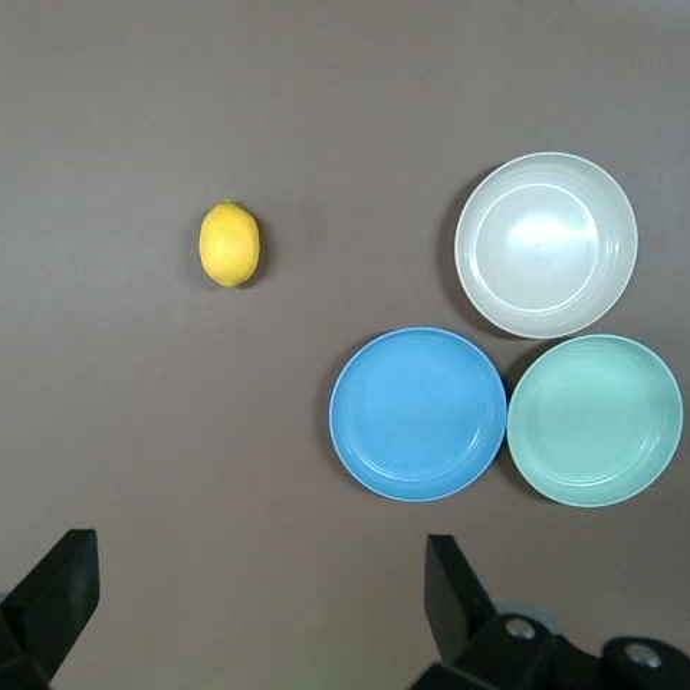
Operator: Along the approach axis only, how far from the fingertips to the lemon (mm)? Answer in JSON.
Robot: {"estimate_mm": 415}
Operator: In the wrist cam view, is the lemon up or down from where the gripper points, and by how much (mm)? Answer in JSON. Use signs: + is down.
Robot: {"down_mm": -134}
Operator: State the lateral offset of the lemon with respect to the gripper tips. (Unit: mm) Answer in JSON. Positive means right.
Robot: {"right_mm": -61}
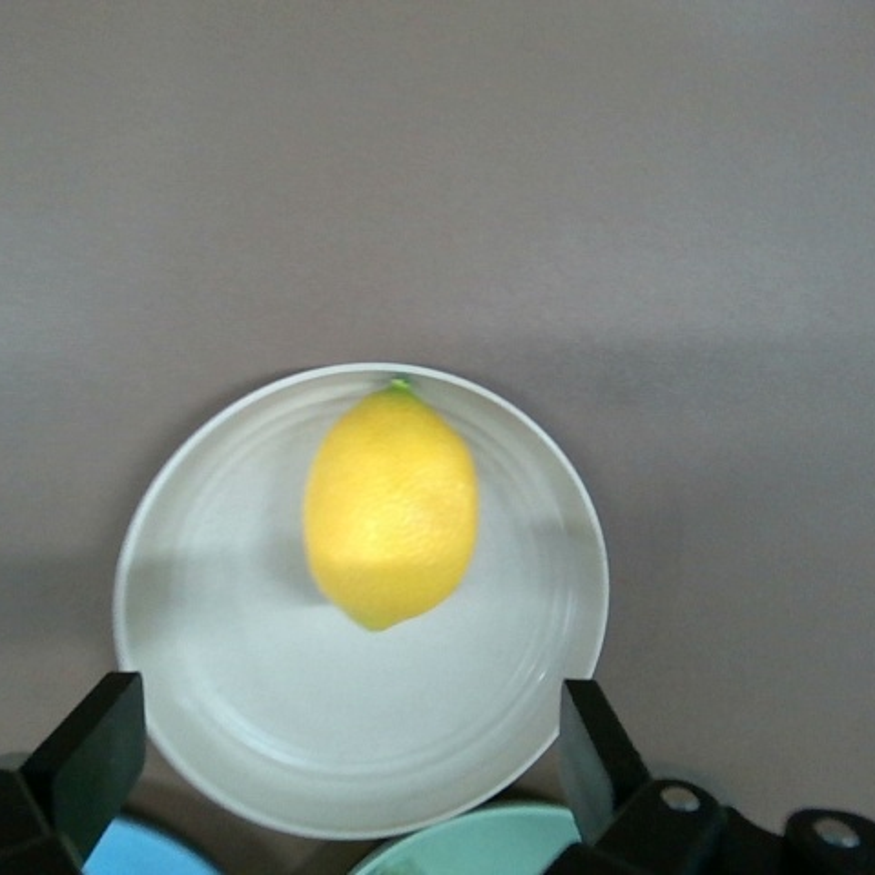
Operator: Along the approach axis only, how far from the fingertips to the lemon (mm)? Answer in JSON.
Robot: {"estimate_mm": 72}
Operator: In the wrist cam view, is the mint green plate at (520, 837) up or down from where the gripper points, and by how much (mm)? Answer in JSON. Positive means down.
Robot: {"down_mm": 126}
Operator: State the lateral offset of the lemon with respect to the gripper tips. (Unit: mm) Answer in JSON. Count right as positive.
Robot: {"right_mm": 7}
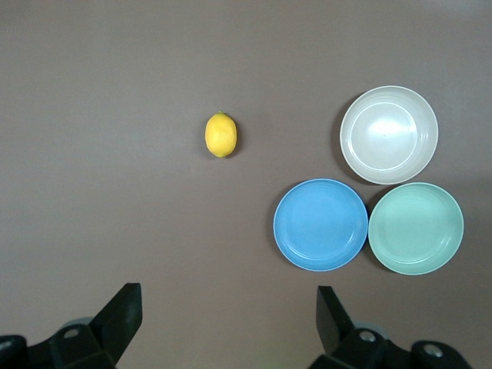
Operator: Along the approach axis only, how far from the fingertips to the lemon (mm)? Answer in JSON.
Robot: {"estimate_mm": 426}
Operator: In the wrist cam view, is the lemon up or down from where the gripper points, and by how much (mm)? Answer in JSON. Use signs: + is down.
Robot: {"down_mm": -132}
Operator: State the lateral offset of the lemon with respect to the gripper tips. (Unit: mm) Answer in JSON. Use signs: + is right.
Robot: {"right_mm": -43}
